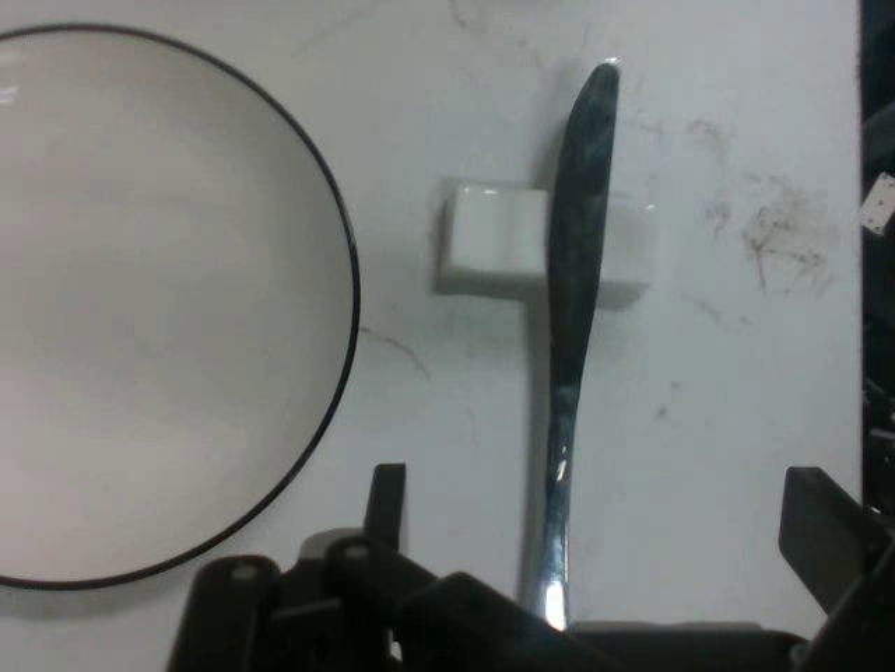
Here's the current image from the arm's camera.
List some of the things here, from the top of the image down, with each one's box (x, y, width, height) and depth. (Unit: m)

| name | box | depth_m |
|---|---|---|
| white plate | [0, 27, 359, 561] | 0.289 |
| silver table knife | [536, 63, 84, 566] | 0.279 |

